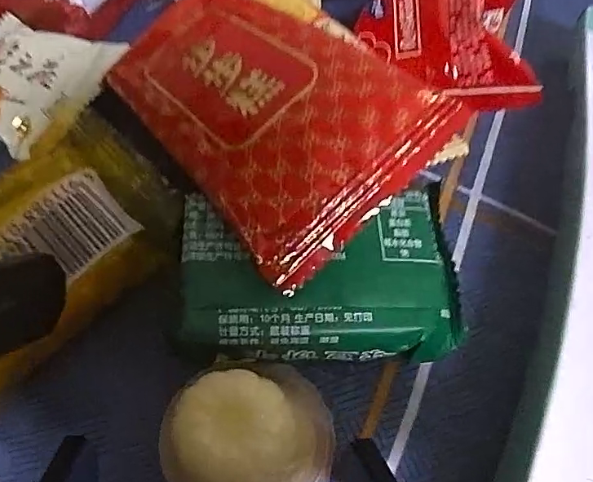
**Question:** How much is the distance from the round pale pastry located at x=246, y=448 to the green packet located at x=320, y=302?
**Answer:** 3.9cm

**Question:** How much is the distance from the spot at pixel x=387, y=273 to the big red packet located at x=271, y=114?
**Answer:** 4.8cm

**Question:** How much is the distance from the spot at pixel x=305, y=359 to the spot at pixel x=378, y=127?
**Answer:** 5.9cm

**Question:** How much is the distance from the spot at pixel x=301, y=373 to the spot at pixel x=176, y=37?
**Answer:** 11.1cm

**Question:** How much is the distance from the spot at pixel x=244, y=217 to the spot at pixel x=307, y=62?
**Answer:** 4.5cm

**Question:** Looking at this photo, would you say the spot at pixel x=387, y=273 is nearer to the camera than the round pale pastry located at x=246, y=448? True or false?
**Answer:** false

